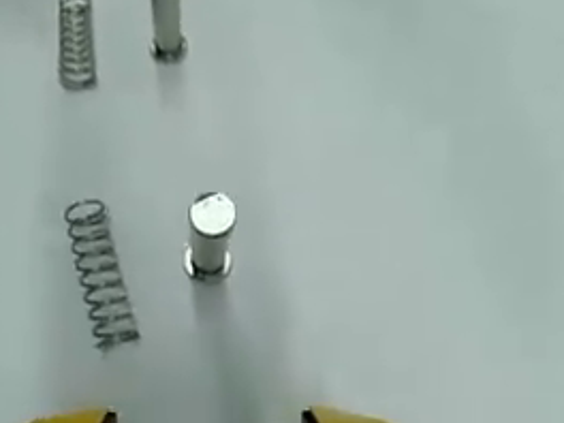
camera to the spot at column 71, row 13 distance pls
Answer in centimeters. 18.0 cm
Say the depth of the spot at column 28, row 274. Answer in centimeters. 14.6 cm
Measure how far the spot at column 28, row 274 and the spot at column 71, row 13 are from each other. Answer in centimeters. 12.2 cm
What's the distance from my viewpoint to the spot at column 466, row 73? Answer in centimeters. 22.0 cm
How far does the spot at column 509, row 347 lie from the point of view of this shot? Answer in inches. 6.8 in
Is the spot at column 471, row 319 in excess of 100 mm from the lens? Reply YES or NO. YES
